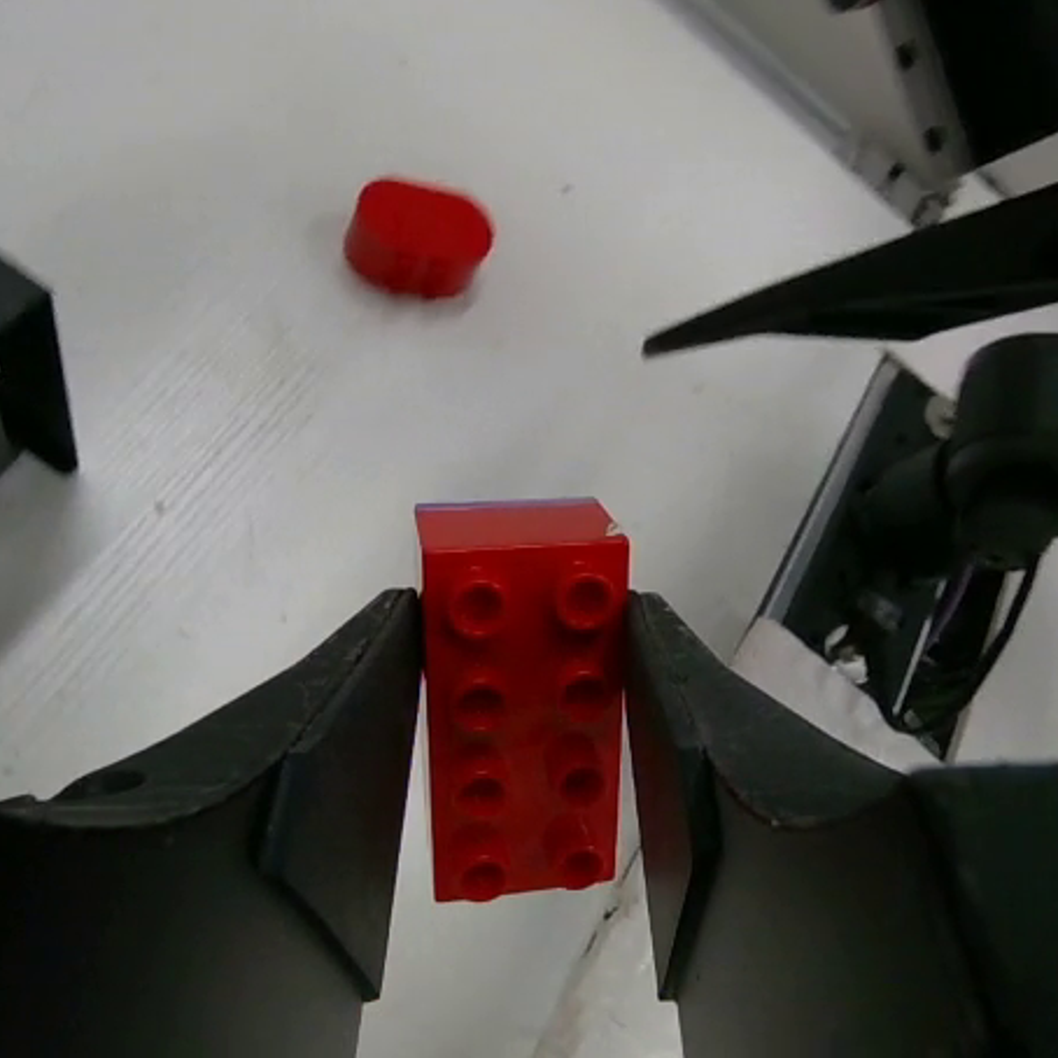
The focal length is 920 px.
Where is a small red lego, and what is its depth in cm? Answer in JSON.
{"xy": [420, 241], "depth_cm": 40.1}
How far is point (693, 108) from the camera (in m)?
0.548
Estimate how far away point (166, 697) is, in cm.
33.2
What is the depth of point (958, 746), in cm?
46.7
